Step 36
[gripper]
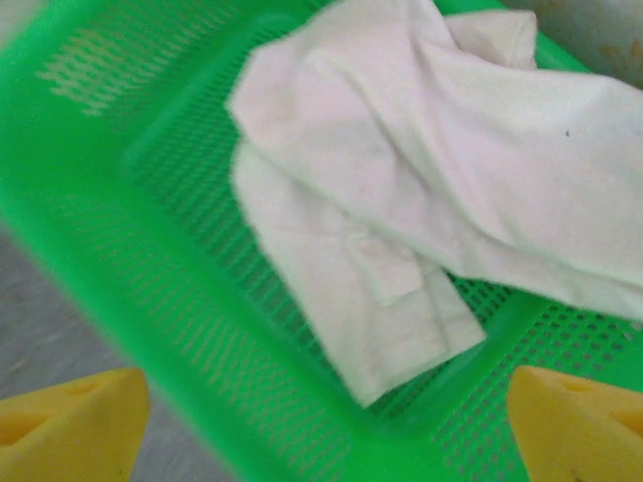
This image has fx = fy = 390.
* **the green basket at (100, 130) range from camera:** 27.5 cm
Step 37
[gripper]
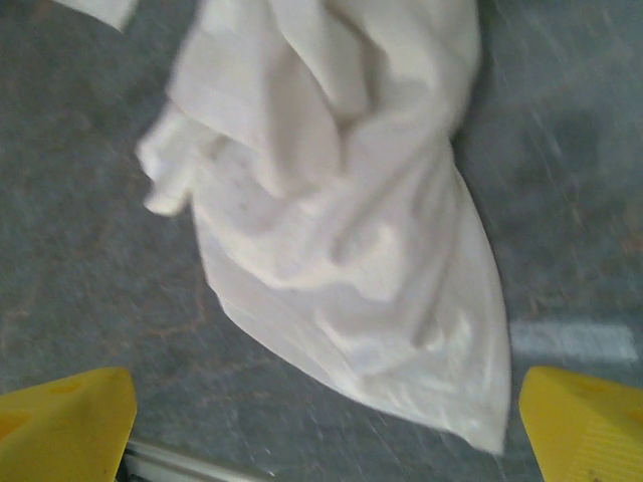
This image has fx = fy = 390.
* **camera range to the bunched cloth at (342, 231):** 18.1 cm
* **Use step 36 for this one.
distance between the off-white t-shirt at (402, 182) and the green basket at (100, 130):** 21.3 cm
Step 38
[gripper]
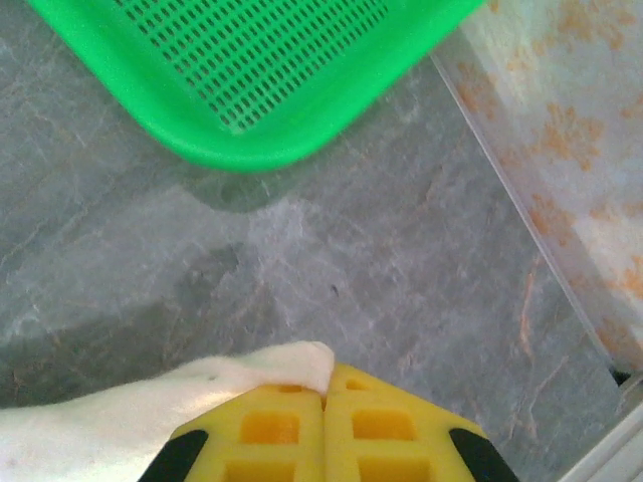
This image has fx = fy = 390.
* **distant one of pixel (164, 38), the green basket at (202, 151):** Pixel (164, 38)
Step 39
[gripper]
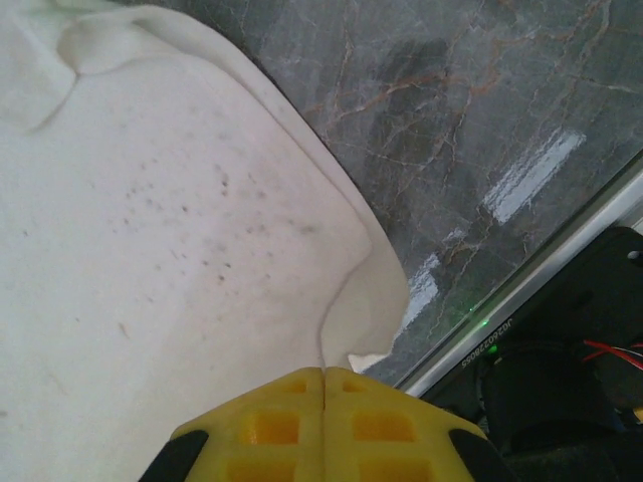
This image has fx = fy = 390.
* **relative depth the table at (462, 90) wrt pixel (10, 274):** -9.7 cm
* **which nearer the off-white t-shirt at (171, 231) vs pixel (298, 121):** Pixel (298, 121)
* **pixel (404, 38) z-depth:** 18.8 cm
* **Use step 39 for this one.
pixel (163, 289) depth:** 26.6 cm
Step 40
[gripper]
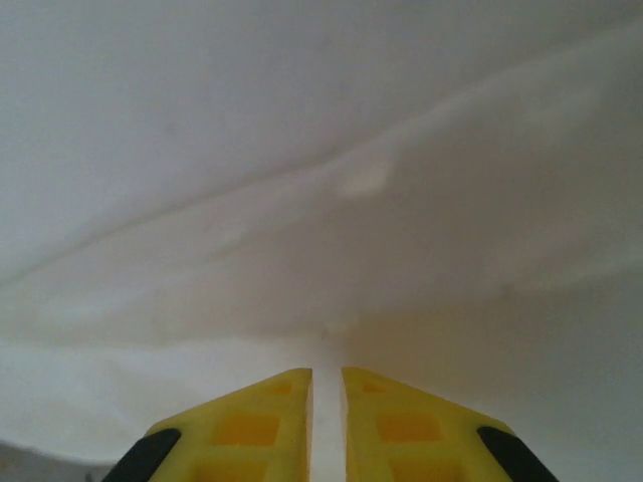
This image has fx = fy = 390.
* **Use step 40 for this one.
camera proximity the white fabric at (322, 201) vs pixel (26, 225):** The white fabric at (322, 201)
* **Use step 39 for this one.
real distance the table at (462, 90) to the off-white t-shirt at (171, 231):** 18.8 cm
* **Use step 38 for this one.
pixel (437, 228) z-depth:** 31.4 cm
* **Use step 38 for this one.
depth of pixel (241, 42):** 28.2 cm
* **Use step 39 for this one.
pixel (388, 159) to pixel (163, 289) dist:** 17.2 cm
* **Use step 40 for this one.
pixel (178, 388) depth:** 14.3 cm
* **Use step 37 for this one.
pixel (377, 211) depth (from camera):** 17.2 cm
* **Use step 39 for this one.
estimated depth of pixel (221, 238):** 24.3 cm
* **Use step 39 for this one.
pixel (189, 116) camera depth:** 22.0 cm
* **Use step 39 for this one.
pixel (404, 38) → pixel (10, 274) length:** 31.5 cm
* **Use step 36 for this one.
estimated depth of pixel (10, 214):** 21.1 cm
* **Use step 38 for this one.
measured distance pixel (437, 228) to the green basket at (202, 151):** 20.0 cm
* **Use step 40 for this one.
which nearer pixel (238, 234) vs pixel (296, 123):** Pixel (296, 123)
